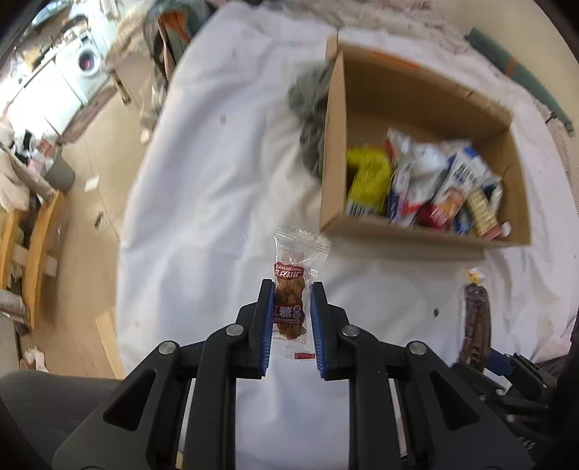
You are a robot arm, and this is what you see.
Of the spot at pixel (294, 341) and the spot at pixel (397, 146), the one nearer the lens is the spot at pixel (294, 341).
In camera coordinates, the spot at pixel (257, 175) has a depth of 273mm.
From the lens, the spot at pixel (153, 217) is about 249mm away.
